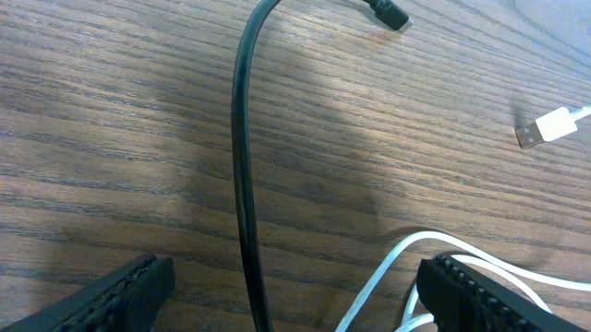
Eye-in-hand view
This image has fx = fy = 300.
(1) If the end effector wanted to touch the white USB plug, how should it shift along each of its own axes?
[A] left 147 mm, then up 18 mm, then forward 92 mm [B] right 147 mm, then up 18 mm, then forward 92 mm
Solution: [B] right 147 mm, then up 18 mm, then forward 92 mm
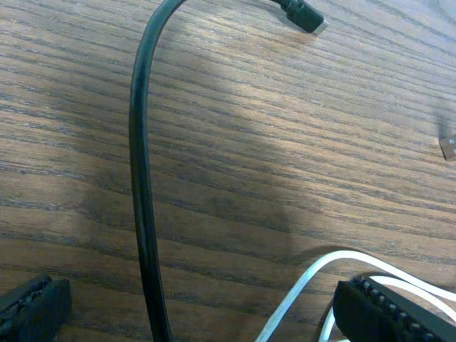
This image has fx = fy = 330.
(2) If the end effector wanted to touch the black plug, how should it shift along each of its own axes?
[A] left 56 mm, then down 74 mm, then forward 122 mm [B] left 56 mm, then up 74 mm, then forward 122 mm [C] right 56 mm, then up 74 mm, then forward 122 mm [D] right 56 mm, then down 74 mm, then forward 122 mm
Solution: [C] right 56 mm, then up 74 mm, then forward 122 mm
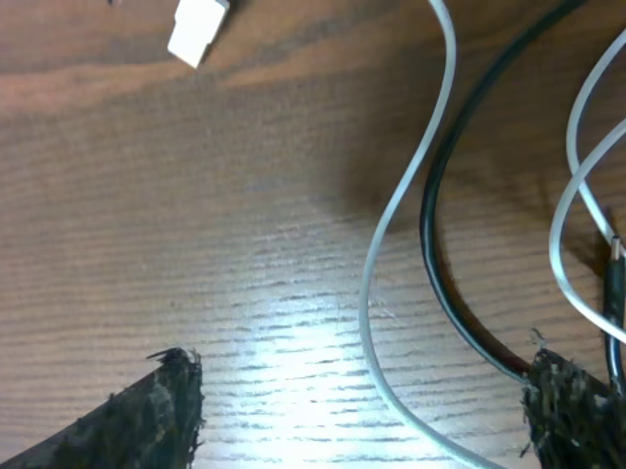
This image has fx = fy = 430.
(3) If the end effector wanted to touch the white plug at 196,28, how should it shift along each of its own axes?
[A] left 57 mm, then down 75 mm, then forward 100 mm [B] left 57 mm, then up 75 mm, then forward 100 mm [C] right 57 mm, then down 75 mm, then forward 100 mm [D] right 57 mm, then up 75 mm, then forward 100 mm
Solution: [B] left 57 mm, then up 75 mm, then forward 100 mm
